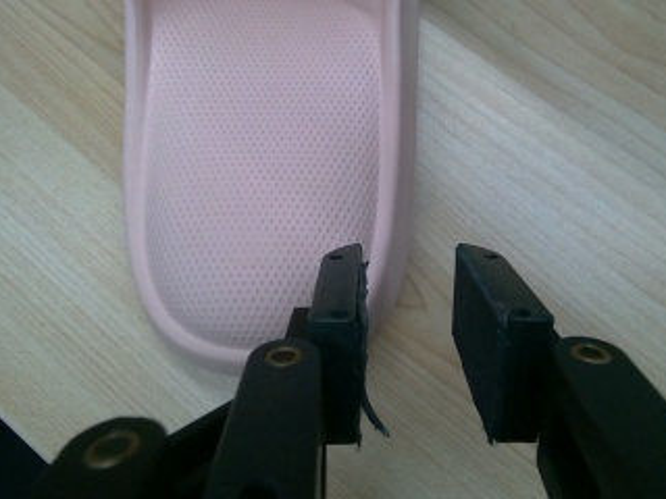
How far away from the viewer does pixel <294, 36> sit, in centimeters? about 14 cm
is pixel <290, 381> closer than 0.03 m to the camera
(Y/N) N
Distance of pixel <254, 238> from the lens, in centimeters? about 13 cm
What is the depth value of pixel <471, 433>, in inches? about 6 in
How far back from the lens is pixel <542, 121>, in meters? about 0.16 m
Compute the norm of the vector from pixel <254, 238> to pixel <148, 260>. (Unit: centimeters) about 3 cm
